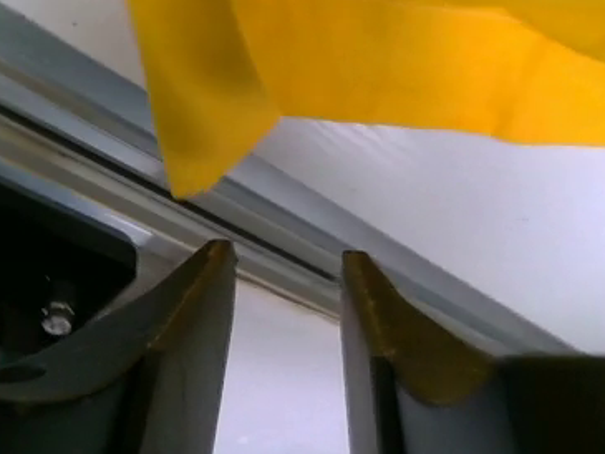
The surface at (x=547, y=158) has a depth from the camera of 24.4 cm.
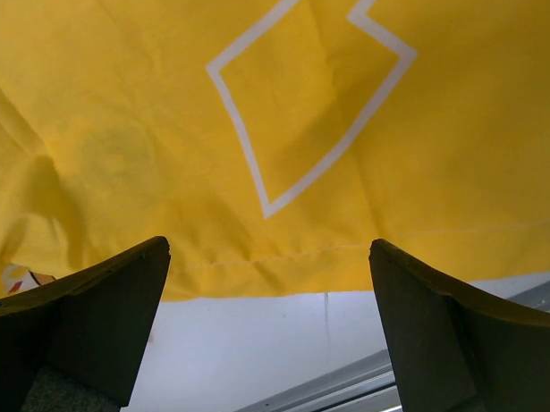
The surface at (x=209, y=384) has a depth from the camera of 32.5 cm.
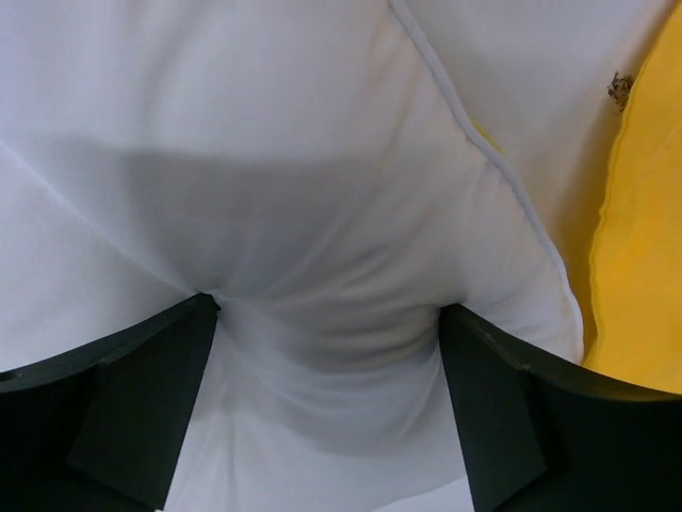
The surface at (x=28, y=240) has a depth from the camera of 12.8 cm.
